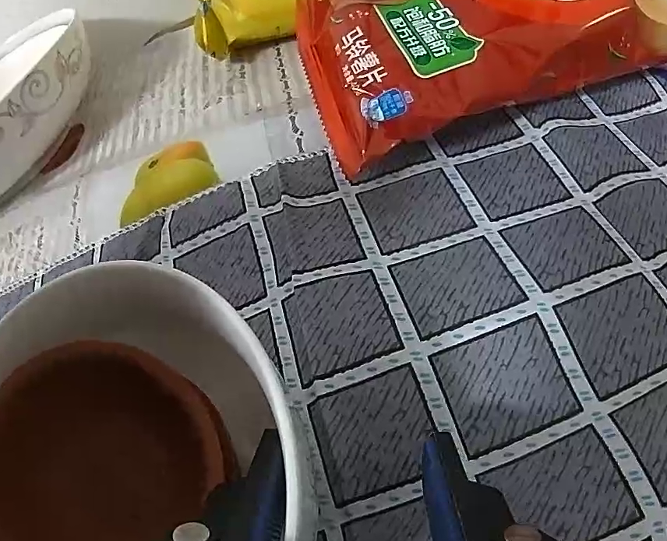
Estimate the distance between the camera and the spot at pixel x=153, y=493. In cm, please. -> 10.6 centimetres
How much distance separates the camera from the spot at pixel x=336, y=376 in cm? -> 14.8 centimetres
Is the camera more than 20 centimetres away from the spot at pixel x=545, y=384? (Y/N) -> N
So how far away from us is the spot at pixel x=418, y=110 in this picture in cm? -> 17.1 centimetres
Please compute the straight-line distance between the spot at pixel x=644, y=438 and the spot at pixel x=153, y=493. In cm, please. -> 13.1 centimetres
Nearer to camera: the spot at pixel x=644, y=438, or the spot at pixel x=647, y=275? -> The spot at pixel x=644, y=438
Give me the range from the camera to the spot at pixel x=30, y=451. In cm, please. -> 10.5 centimetres
